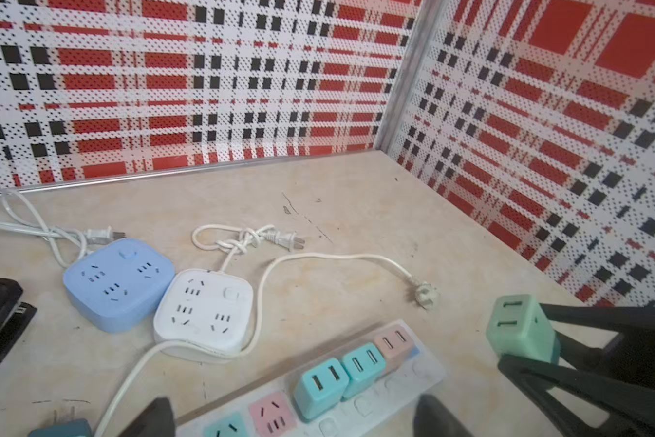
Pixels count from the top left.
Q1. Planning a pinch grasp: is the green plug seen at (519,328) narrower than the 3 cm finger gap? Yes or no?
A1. No.

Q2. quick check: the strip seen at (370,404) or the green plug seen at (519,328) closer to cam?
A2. green plug

